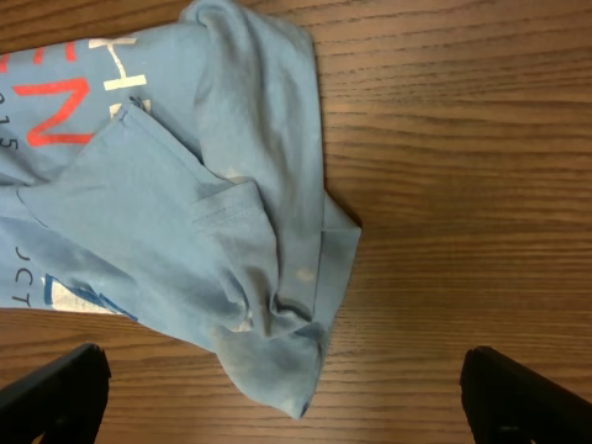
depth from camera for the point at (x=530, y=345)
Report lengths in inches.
10.1in, roughly.
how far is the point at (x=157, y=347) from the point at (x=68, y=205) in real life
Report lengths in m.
Somewhere around 0.121m.
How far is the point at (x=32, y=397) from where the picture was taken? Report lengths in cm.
It's 6.7cm away.
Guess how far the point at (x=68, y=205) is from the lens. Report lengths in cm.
It's roughly 25.3cm from the lens.
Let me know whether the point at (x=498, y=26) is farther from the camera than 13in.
no
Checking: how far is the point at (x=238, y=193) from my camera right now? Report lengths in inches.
8.4in, roughly.
